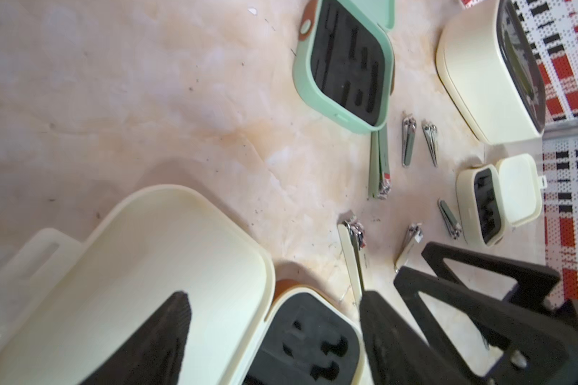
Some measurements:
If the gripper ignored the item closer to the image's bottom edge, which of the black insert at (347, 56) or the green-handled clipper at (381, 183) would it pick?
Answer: the black insert
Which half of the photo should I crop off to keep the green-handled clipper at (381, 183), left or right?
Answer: left
